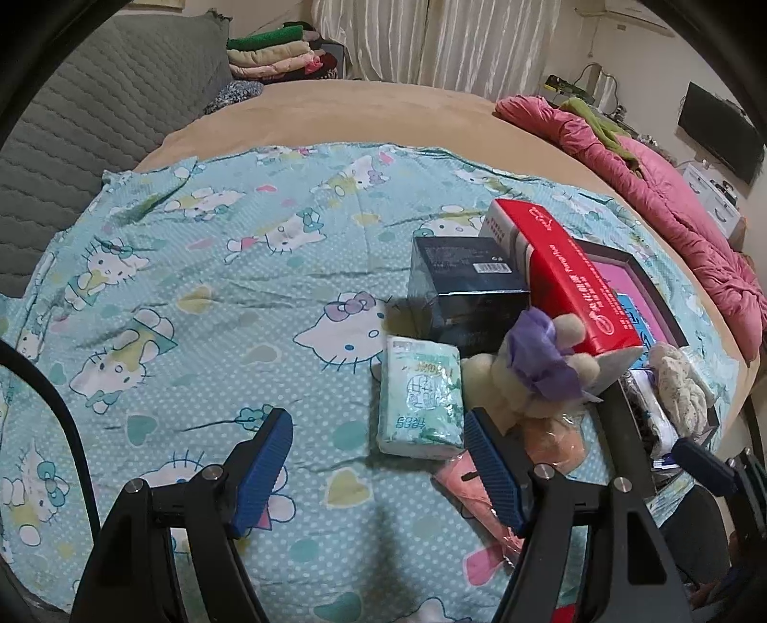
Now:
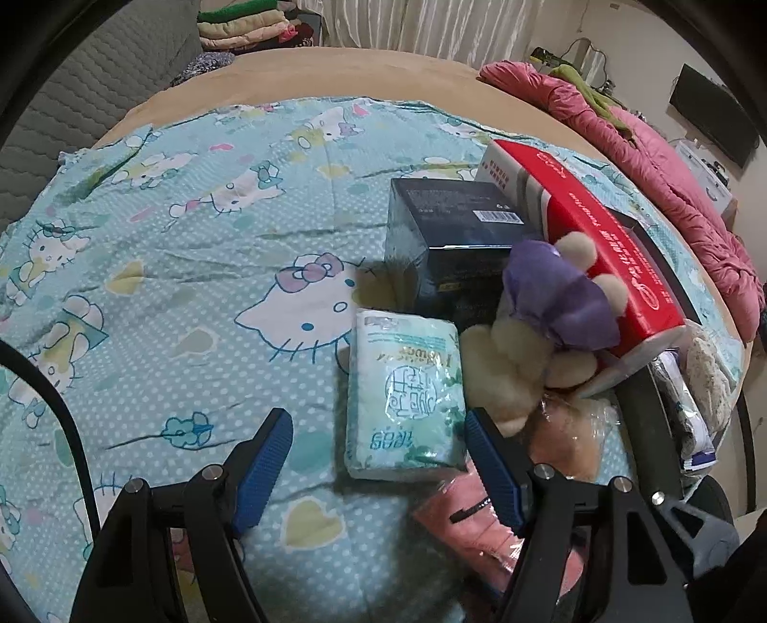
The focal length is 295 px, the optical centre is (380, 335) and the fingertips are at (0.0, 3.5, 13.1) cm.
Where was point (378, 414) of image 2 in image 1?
[401, 405]
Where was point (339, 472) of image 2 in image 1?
[371, 450]
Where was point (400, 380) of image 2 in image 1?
[417, 384]
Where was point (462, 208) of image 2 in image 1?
[465, 262]
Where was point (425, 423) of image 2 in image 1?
[433, 413]
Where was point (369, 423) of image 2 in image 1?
[395, 411]
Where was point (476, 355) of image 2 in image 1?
[473, 378]
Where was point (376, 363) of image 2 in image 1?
[400, 372]
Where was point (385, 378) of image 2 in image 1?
[407, 382]
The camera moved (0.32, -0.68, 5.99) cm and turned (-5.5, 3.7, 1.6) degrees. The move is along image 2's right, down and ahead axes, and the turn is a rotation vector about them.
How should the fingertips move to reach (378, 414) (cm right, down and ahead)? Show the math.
Same point in image 1: (401, 405)
Lens distortion: small
Corrected for the turn = (401, 405) rotated by (5.5, -3.7, -1.6) degrees = (383, 375)
Parallax in y = 375 − 414 = -39 px
Pixels from centre = 375 − 335 = 40 px
Depth = (focal length × move down − pixels from centre × move ahead) ÷ parallax = (295 × (-0.68) − 40 × 5.99) ÷ (-39) = (-200.6 − 239.6) ÷ (-39) = -440.2 ÷ (-39) = 11.3 cm
Right of the camera = (x − centre x) × depth ÷ focal length = (378 − 380) × 11.3 ÷ 295 = -0.1 cm
Down from the camera = (y − centre y) × depth ÷ focal length = (414 − 335) × 11.3 ÷ 295 = 3.0 cm
Offset = (right, down, depth) − fingertips = (-0.1, 3.0, 11.3) − (0.0, 3.5, 13.1) = (-0.1, -0.5, -1.8) cm
Would the fingertips close on that exact spot? yes
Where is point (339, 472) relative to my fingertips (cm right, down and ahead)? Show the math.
Same point in image 1: (371, 450)
Lens distortion: small
Corrected for the turn = (371, 450) rotated by (5.5, -3.7, -1.6) degrees = (355, 419)
Parallax in y = 419 − 472 = -53 px
Pixels from centre = 419 − 335 = 84 px
Depth = (focal length × move down − pixels from centre × move ahead) ÷ parallax = (295 × (-0.68) − 84 × 5.99) ÷ (-53) = (-200.6 − 503.16) ÷ (-53) = -703.76 ÷ (-53) = 13.3 cm
Right of the camera ≈ -2.0 cm
Down from the camera ≈ 6.8 cm
Offset = (right, down, depth) − fingertips = (-2.0, 6.8, 13.3) − (0.0, 3.5, 13.1) = (-2.0, 3.3, 0.2) cm
Would the fingertips close on that exact spot? no
